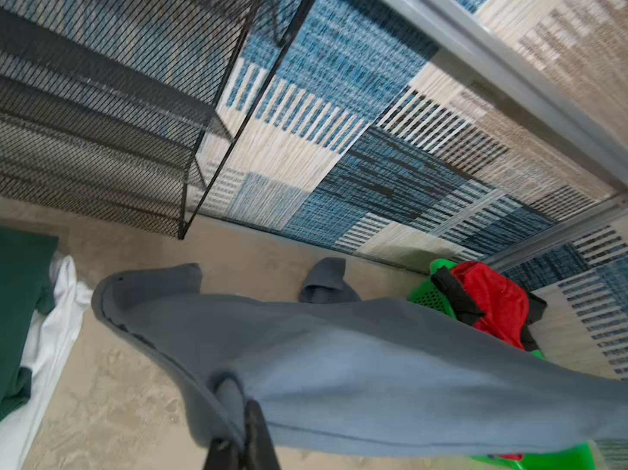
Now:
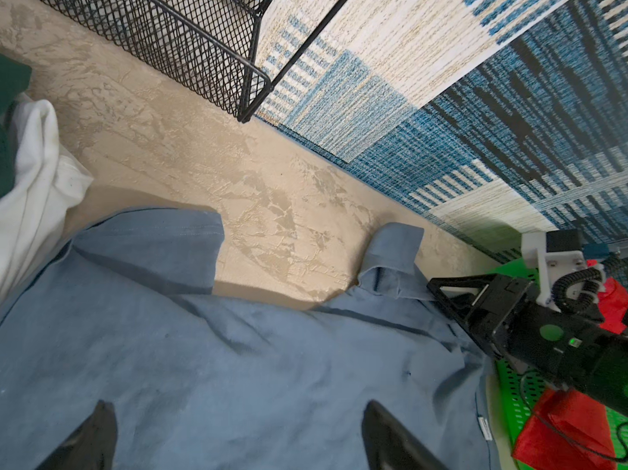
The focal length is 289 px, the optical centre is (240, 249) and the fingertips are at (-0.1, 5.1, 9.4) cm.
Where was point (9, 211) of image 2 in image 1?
[53, 319]
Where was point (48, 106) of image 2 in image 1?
[69, 258]
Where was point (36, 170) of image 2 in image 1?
[65, 294]
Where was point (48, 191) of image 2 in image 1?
[72, 304]
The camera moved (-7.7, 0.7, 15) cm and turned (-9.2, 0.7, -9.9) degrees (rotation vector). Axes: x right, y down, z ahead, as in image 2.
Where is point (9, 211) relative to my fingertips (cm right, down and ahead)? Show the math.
In image 1: (53, 319)
Lens distortion: small
With the camera's turn undone = (53, 319) rotated by (9.2, -0.7, 9.9) degrees = (46, 239)
Disparity in x = 46 − 9 = 37 px
Pixels from centre = 46 − 240 = -194 px
Depth = (focal length × move right − pixels from centre × move ahead) ÷ disparity = (289 × (-7.7) − (-194) × 15) ÷ 37 = (-2225.3 − (-2910)) ÷ 37 = 684.7 ÷ 37 = 18.5 cm
Right of the camera ≈ -14.7 cm
Down from the camera ≈ -2.3 cm
From the fingertips = (right, down, depth) − fingertips = (-14.7, -2.3, 18.5) − (-0.1, 5.1, 9.4) = (-14.6, -7.4, 9.1) cm
Between the fingers? no
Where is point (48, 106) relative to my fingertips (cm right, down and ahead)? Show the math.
In image 1: (69, 258)
Lens distortion: small, but non-square pixels can throw off triangulation
Estimated depth ≈ 18.5 cm
Right of the camera ≈ -12.3 cm
Down from the camera ≈ -8.5 cm
From the fingertips = (right, down, depth) − fingertips = (-12.3, -8.5, 18.5) − (-0.1, 5.1, 9.4) = (-12.2, -13.6, 9.1) cm
Between the fingers? no
